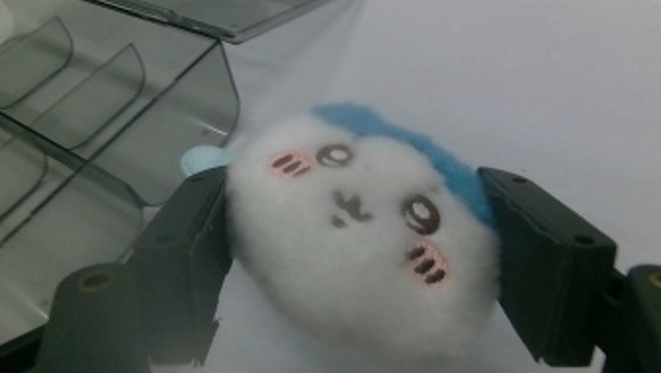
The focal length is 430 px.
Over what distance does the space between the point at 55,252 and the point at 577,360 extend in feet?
0.453

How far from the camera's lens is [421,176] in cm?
8.3

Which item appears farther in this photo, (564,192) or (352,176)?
(564,192)

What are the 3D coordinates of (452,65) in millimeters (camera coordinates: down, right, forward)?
(-58, 58, 202)

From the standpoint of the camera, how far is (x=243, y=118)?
193 mm

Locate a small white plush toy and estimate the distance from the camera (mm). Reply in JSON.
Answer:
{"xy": [360, 229], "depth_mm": 77}

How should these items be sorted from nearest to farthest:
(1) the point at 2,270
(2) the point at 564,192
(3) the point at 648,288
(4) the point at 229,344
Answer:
(3) the point at 648,288, (1) the point at 2,270, (4) the point at 229,344, (2) the point at 564,192

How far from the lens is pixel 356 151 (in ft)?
0.277

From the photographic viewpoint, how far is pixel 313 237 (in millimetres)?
77

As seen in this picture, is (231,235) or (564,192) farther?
(564,192)

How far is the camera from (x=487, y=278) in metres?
0.082

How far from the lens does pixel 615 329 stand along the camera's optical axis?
67 millimetres

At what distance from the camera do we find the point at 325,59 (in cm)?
21.2

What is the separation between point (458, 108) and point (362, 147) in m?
0.116

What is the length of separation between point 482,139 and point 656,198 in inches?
2.44

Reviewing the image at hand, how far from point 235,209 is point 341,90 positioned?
0.414 feet

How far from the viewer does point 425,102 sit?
19.0cm

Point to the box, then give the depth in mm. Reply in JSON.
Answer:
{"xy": [47, 122], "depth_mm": 198}

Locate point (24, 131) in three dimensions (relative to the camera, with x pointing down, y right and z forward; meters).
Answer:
(-0.023, -0.128, 0.172)
